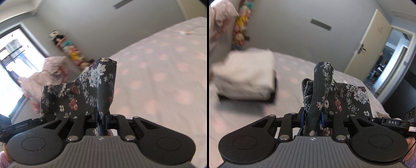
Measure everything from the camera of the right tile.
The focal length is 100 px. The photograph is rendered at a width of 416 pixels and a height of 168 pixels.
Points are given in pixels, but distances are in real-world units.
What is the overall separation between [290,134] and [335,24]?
1986 mm

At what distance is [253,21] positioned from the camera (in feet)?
3.98

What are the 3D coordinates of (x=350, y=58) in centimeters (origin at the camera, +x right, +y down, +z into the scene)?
(85.5, -61.5, 199.7)

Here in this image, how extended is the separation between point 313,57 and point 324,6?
108.7 cm

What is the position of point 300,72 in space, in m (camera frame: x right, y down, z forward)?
(-0.113, -0.119, 0.834)

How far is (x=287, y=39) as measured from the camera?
62.48 inches

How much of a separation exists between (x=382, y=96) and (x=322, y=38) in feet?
5.97

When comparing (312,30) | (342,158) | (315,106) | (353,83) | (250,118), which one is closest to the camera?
(342,158)

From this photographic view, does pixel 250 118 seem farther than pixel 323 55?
No

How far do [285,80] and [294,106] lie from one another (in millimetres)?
224

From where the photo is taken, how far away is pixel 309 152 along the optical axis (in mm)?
46

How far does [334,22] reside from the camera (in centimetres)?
153.6

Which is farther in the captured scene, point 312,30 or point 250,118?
point 312,30

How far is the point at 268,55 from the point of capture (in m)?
0.46

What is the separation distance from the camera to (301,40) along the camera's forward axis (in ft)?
5.42

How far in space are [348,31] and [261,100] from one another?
1.96 meters

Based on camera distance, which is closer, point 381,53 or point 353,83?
point 353,83

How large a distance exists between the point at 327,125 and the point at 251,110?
417 mm

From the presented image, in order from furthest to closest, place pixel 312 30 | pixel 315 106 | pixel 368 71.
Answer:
pixel 368 71 → pixel 312 30 → pixel 315 106

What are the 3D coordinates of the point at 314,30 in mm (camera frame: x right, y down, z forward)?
(23, -1030, 1585)

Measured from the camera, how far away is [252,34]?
4.477ft

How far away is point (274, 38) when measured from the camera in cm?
152.6

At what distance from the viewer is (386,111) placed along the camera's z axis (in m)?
1.60
